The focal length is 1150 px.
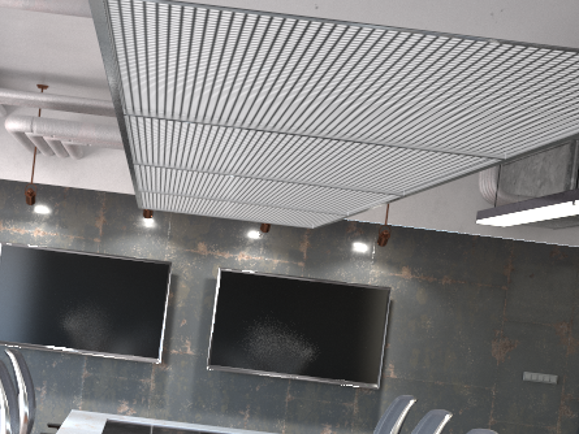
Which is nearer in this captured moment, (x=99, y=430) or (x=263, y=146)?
(x=263, y=146)

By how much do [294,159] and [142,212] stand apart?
238 inches

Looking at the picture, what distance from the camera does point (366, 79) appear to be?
10.0 ft

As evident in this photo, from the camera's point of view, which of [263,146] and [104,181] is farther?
[104,181]

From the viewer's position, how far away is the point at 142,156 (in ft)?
17.7

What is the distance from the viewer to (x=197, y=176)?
6.04 m

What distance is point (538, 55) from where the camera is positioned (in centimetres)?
260

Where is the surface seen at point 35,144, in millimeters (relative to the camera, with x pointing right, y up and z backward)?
(-2178, 626, -9845)

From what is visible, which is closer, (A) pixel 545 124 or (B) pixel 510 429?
(A) pixel 545 124

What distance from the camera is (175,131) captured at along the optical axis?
14.5ft

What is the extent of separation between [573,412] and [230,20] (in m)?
9.31

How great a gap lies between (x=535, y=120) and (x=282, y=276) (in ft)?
24.4

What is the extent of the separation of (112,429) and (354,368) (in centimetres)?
381

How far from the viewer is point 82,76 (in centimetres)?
944

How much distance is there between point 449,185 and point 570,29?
8.74 metres

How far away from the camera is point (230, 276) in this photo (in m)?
10.7

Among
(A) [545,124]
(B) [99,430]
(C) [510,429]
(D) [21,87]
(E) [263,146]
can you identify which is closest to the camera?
(A) [545,124]

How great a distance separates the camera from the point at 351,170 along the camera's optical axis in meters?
5.08

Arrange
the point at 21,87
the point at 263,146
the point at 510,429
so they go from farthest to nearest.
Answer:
1. the point at 510,429
2. the point at 21,87
3. the point at 263,146

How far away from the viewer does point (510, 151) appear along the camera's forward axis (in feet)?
13.2

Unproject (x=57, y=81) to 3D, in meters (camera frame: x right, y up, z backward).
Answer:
(-1.97, 1.16, -9.82)

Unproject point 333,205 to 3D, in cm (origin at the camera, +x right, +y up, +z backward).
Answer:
(26, 6, -696)

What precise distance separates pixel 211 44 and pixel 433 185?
2454 millimetres
